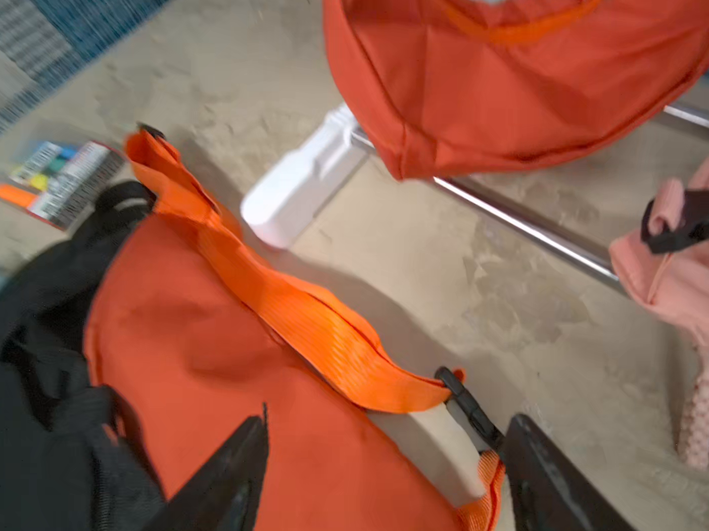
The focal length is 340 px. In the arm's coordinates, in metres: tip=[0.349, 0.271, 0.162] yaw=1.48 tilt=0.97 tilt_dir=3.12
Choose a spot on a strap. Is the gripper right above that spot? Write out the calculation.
Strap: at (333, 338)
Where the gripper would land: (412, 443)
Offset right in the image ≈ -0.052 m
Offset up in the image ≈ 0.061 m
Image right, in the arm's axes = (cos(yaw), sin(yaw)) = (cos(1.48), sin(1.48)) = (0.091, 0.996)
Image up, in the arm's axes = (-sin(yaw), cos(yaw)) = (-0.996, 0.091)
Move = offset right * image right + offset up * image up = -0.052 * (0.091, 0.996) + 0.061 * (-0.996, 0.091) = (-0.065, -0.046) m
Goal = tip + move = (0.349, 0.271) + (-0.065, -0.046) = (0.284, 0.225) m
Distance to move = sqrt((-0.065)^2 + (-0.046)^2) = 0.080 m
Lined up (within 0.02 m)? 0.080 >= 0.02, so no
